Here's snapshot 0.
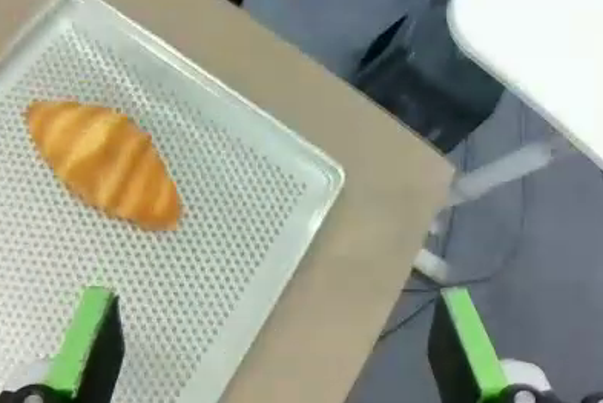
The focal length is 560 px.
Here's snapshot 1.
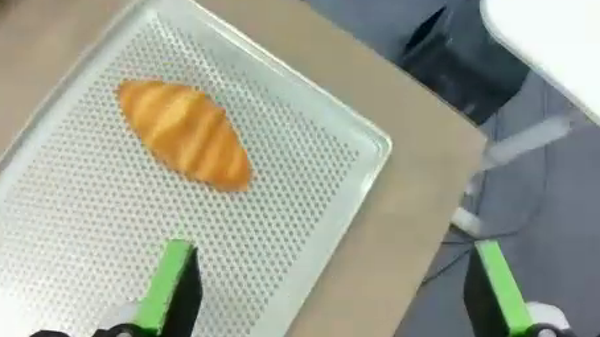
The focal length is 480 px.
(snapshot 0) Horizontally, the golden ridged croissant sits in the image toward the left.
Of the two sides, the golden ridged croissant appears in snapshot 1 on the left.
